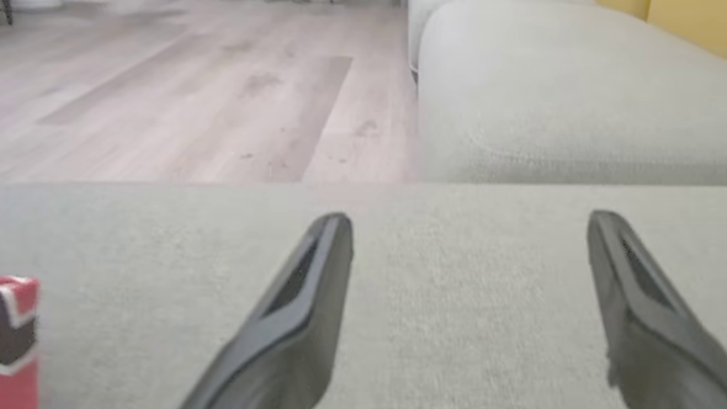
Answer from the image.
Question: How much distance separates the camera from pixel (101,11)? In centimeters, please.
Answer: Its depth is about 308.9 centimeters.

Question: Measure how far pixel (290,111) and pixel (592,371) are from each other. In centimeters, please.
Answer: approx 159.3 centimeters

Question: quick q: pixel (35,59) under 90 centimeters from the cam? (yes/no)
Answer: no

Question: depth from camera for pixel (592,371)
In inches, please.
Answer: Somewhere near 10.0 inches.

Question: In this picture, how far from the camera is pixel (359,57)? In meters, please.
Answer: 2.381 meters.

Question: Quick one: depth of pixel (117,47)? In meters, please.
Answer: Approximately 2.411 meters.

